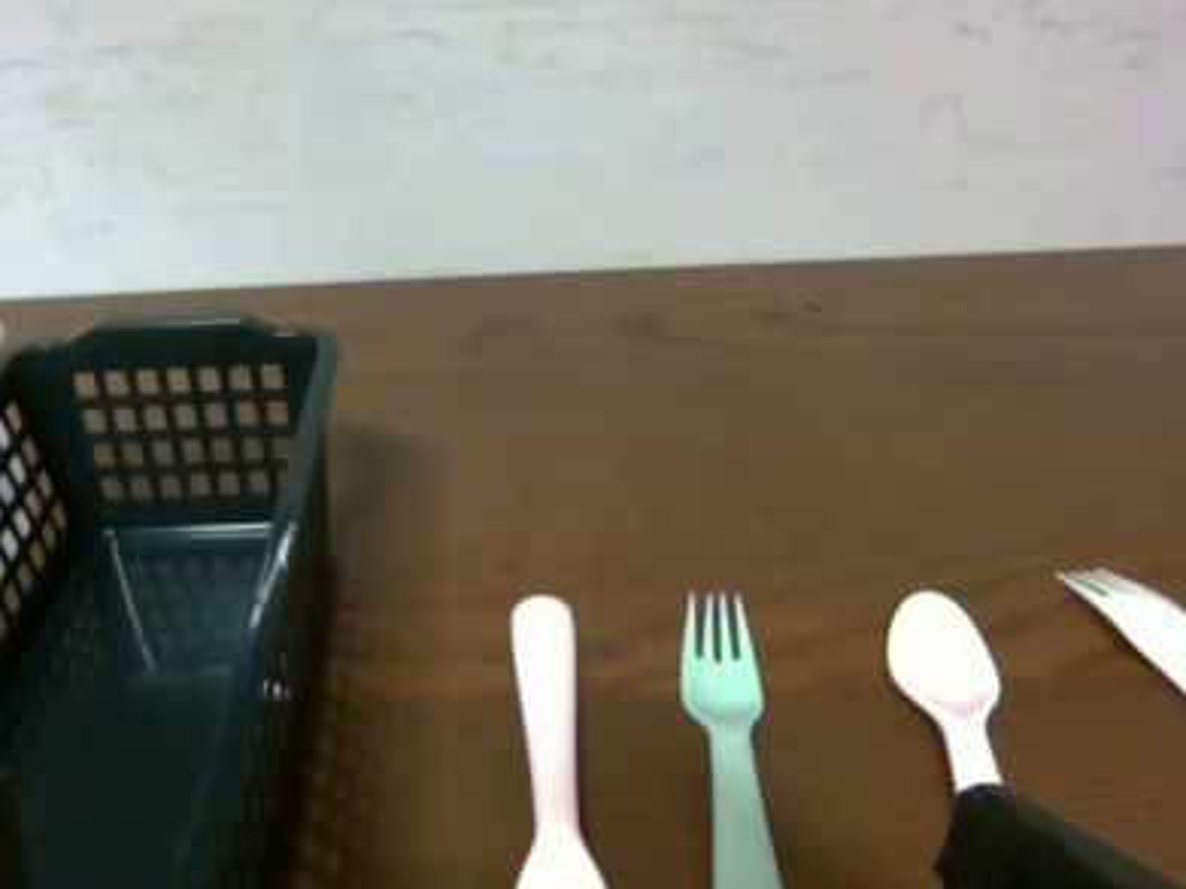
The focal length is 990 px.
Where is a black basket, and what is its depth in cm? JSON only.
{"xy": [62, 617], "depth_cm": 36.9}
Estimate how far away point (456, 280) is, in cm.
60.6
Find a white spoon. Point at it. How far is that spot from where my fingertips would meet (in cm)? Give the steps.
Where the fingertips would meet: at (471, 852), depth ≈ 9.5 cm
White spoon: at (938, 650), depth ≈ 32.4 cm
Forward = object depth - fingertip depth = 32.4 - 9.5 = 22.9 cm
Right of the fingertips ≈ 15.4 cm
Down from the fingertips ≈ 1.8 cm
Straight-line distance = sqrt(forward^2 + right^2 + down^2) = sqrt(22.9^2 + 15.4^2 + 1.8^2) = 27.7 cm
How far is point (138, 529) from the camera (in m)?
0.407
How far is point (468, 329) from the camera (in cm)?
55.2
